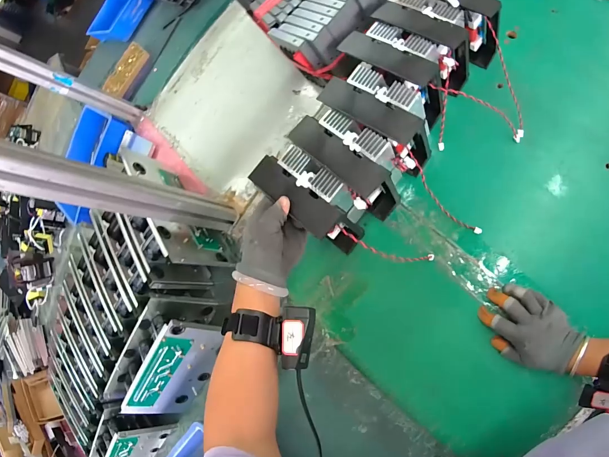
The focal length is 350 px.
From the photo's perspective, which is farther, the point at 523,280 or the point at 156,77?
the point at 156,77

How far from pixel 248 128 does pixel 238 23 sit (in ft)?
0.975

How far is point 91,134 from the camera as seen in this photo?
835 millimetres

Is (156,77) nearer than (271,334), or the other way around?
(271,334)

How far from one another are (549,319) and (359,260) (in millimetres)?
281

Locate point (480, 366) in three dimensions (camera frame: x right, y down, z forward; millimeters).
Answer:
(233, 189, 395)

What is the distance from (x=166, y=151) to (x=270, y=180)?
1.356 feet

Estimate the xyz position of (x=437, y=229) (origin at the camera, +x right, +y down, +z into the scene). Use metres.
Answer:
(0.182, 0.002, 0.450)

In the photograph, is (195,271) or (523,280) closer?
(523,280)

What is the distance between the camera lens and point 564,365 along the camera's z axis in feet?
1.020

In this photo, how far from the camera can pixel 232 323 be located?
0.366 meters

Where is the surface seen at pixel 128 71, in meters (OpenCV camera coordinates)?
(-0.530, -0.450, 0.836)

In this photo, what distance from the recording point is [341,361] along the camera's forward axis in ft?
1.609

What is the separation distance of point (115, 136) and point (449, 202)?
0.789m

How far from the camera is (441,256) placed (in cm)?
44.1

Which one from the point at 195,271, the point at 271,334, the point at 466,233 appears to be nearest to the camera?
the point at 271,334

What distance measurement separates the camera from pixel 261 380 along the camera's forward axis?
0.328 metres

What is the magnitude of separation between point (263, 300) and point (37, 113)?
5.711 ft

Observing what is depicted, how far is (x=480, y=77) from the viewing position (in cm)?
44.0

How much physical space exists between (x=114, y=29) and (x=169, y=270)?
2.920 ft

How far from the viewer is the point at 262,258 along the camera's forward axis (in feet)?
1.259

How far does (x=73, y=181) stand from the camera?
32.8cm

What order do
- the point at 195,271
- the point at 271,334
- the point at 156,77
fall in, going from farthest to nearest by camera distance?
the point at 156,77 → the point at 195,271 → the point at 271,334
